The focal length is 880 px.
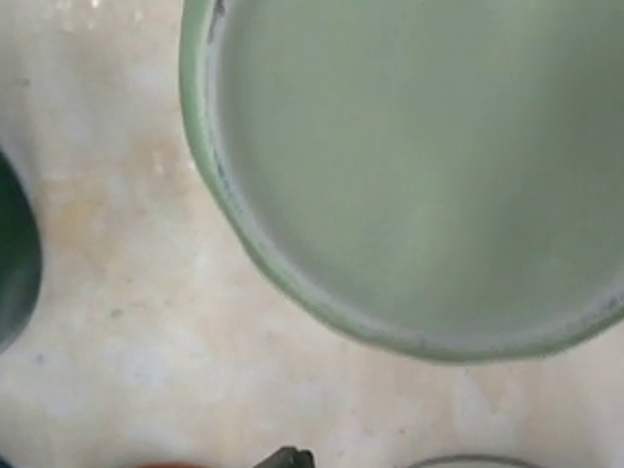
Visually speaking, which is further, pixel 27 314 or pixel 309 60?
pixel 27 314

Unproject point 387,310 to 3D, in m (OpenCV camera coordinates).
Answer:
(0.011, 0.011, 0.132)

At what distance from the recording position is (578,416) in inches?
9.02

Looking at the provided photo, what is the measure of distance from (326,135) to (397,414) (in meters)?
0.135

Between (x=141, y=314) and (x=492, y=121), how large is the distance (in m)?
0.152

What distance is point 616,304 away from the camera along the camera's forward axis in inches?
4.87

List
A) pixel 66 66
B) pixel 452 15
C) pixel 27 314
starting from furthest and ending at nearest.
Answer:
1. pixel 27 314
2. pixel 66 66
3. pixel 452 15

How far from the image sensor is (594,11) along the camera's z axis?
109mm

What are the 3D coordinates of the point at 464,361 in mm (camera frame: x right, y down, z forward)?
(24, 20, 135)

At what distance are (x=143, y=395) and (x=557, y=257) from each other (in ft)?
0.539

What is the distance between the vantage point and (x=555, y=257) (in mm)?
123

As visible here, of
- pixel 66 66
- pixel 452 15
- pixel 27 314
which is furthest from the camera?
pixel 27 314

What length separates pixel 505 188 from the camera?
121mm

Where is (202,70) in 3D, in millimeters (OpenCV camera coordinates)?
(-14, -21, 127)

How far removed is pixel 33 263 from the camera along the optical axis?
0.807 ft

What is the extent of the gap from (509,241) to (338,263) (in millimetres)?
25

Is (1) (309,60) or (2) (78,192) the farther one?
(2) (78,192)

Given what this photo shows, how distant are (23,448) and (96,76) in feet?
0.381

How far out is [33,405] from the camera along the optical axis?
0.881 ft

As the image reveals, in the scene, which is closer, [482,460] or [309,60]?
[309,60]

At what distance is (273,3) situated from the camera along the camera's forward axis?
0.394 feet

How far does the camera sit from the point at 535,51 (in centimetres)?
11.3

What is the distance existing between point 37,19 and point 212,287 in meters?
0.074
